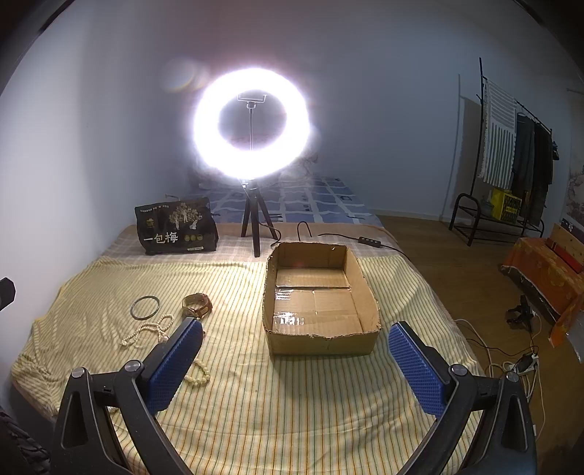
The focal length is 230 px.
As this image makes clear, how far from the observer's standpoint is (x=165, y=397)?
63mm

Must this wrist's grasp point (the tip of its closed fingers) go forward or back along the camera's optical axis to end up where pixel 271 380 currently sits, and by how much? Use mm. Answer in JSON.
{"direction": "forward", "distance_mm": 151}

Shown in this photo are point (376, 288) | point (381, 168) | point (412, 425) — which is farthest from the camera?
point (381, 168)

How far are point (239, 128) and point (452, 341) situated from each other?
2.162 feet

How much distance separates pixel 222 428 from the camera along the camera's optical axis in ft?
0.681

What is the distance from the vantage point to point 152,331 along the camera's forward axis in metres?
0.335

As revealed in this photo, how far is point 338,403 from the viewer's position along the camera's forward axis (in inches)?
9.76

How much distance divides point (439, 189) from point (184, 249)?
7.154 feet

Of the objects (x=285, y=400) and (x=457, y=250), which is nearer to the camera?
(x=285, y=400)

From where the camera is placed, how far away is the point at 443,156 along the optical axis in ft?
5.309

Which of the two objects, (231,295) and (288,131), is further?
(288,131)

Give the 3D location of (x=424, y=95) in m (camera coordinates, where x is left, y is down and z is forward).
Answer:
(-1.142, -1.379, 1.347)

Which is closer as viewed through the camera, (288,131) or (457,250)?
(288,131)

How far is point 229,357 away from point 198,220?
1.261ft

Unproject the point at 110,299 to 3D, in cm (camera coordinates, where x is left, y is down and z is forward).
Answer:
(41.9, 10.3, 37.8)

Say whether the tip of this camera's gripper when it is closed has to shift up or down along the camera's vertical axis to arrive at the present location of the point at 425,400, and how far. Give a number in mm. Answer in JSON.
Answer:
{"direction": "down", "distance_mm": 20}

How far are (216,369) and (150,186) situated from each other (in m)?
0.906

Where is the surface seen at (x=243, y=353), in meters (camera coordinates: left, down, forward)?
(0.078, 0.155, 0.318)

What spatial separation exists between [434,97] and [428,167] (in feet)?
2.288

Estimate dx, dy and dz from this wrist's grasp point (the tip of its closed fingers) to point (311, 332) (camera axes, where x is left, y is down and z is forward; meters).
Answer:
(-0.028, 0.092, 0.221)

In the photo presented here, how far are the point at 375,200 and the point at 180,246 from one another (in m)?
1.723

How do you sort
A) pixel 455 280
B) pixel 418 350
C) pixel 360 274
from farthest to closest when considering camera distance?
pixel 455 280, pixel 360 274, pixel 418 350

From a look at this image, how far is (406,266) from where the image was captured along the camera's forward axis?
53.1 centimetres

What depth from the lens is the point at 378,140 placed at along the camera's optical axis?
1.601 m

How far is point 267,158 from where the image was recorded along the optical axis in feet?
1.697

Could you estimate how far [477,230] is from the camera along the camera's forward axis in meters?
1.676

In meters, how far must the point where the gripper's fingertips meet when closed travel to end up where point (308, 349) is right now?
0.195
